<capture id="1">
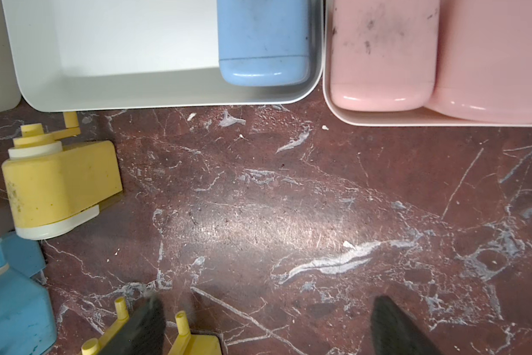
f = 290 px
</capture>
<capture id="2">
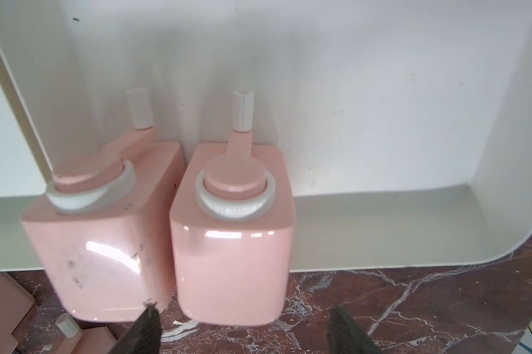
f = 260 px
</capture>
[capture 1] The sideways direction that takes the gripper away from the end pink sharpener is left.
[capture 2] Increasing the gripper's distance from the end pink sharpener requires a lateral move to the right.
